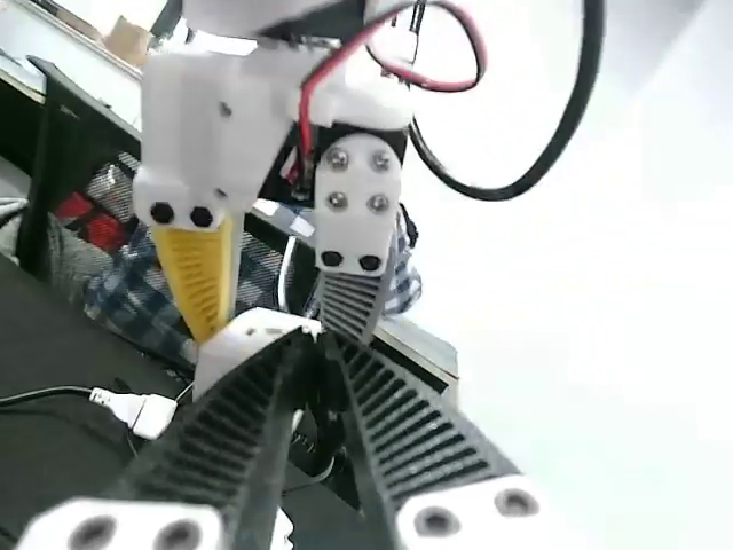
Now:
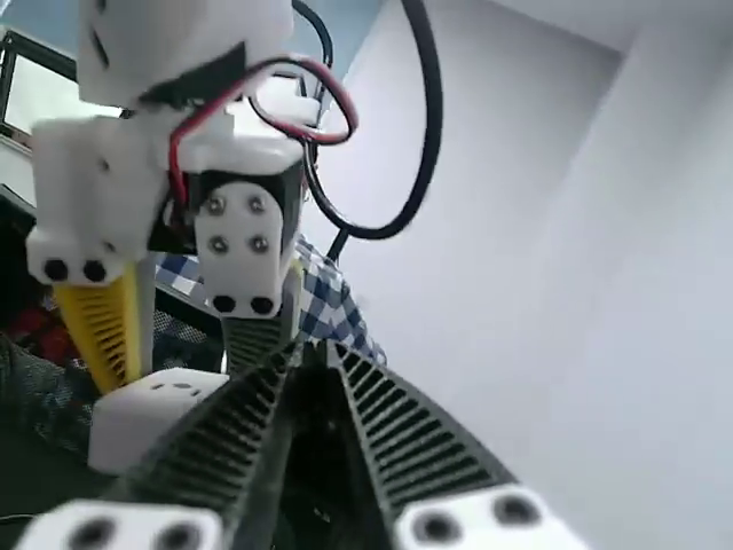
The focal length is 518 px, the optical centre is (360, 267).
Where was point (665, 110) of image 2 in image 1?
out of view
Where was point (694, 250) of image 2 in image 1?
out of view
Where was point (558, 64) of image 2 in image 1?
out of view
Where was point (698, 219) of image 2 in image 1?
out of view
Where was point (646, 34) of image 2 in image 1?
out of view
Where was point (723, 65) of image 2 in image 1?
out of view
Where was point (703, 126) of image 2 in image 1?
out of view
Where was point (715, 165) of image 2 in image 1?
out of view
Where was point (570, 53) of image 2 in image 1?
out of view
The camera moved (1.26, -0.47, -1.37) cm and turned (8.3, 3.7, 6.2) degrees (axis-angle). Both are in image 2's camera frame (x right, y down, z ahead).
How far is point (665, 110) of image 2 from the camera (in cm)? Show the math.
Same point in image 1: out of view, so can't triangulate
Depth ≈ 153.6 cm
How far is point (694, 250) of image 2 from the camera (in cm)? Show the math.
Same point in image 1: out of view, so can't triangulate
Depth ≈ 129.3 cm
